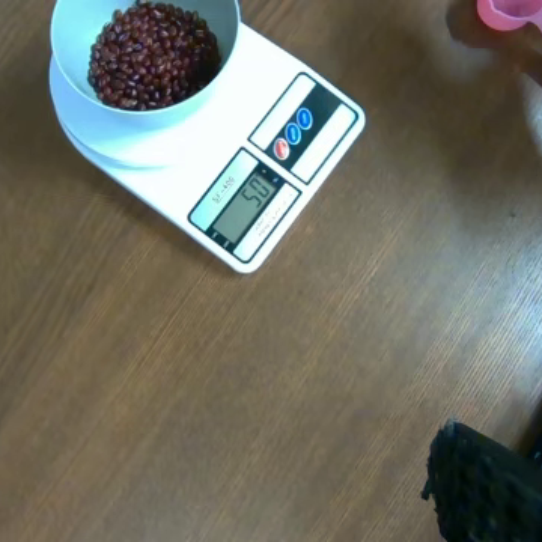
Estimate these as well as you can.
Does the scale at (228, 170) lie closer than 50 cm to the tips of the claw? Yes
